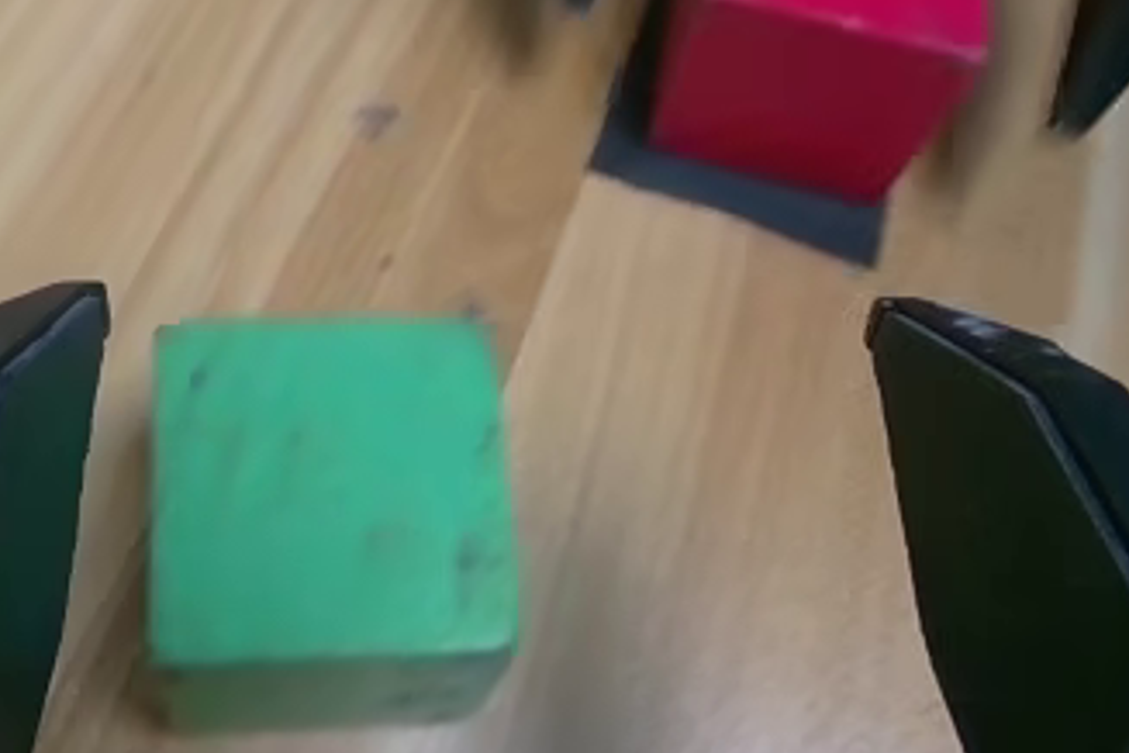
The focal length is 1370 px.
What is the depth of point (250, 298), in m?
0.206
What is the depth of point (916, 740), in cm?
17.9
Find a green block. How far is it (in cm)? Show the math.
Position in the image: (336, 519)
Opposite edges: (334, 319), (334, 723)
Apparent size = 723 - 319 = 404 px
Real size ≈ 4.8 cm
Depth = focal length * real size / apparent size = 1370 * 4.8 / 404 = 16.3 cm
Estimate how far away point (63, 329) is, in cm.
10.6
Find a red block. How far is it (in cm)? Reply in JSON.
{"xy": [826, 18], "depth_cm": 18.9}
